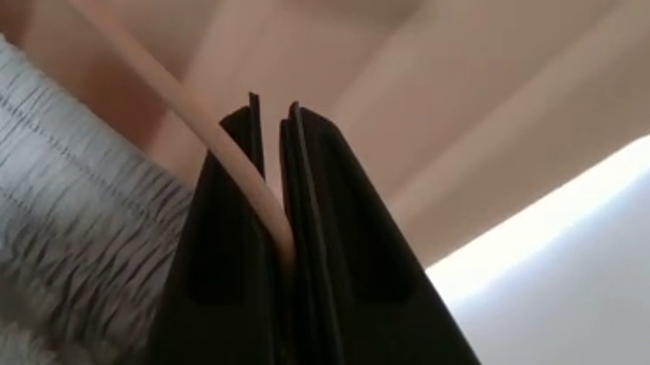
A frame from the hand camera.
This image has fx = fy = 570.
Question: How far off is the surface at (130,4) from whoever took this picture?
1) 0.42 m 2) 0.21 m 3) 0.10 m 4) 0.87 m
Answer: 1

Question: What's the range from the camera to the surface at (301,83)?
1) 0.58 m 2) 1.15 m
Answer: 1

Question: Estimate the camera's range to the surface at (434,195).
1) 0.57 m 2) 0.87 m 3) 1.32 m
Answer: 2

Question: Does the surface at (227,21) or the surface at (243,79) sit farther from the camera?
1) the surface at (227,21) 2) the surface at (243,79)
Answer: 2

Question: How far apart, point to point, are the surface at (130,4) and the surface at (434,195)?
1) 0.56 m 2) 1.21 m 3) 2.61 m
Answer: 1

